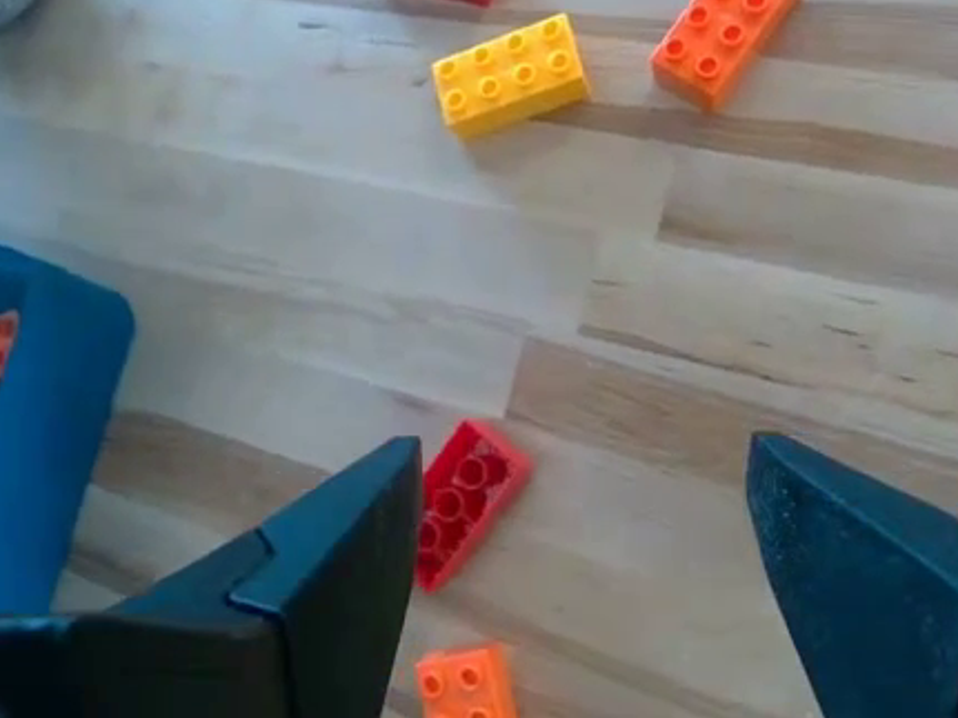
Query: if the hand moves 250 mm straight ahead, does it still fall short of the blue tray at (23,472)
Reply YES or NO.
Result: NO.
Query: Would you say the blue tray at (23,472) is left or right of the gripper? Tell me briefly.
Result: Left, no doubt.
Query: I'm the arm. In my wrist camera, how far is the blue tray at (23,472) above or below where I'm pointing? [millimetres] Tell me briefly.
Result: You need 112 mm down.
